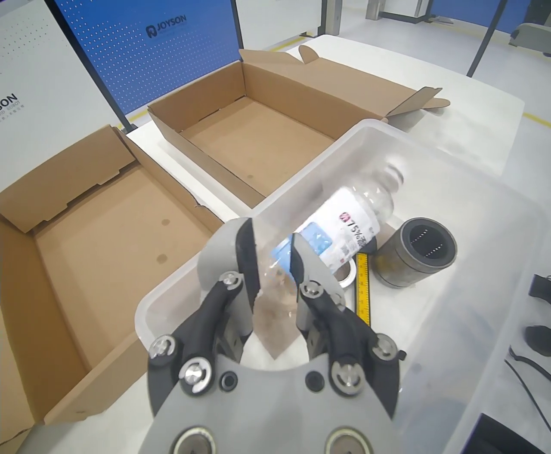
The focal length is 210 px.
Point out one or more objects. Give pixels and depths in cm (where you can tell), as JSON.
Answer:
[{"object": "yellow ruler", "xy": [363, 286], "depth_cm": 22.7}, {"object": "see-through plastic tub", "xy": [303, 173]}, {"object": "dark metal cylinder", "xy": [415, 257], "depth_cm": 17.1}]

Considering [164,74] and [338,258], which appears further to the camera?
[164,74]

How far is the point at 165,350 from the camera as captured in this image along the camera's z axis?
71 mm

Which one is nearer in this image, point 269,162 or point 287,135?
point 269,162

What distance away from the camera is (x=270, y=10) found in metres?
2.081

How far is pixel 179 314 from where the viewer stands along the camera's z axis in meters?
0.164

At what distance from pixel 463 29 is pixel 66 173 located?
5159 mm

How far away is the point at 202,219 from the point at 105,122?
2.304 m

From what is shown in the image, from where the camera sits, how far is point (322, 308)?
85 millimetres

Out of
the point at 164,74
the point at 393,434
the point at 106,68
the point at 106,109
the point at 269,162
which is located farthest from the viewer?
the point at 164,74

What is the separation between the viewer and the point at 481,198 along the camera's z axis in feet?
0.652

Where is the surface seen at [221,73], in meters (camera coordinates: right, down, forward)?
(-0.095, -0.316, 0.386)

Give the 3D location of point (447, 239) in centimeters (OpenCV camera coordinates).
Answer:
(15.8, 0.3, 17.8)

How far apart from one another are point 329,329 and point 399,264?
0.494 feet

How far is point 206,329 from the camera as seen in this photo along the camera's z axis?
0.077 metres

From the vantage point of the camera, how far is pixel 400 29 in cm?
267.2

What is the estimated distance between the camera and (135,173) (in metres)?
0.347

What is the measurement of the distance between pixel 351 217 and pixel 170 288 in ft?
0.498
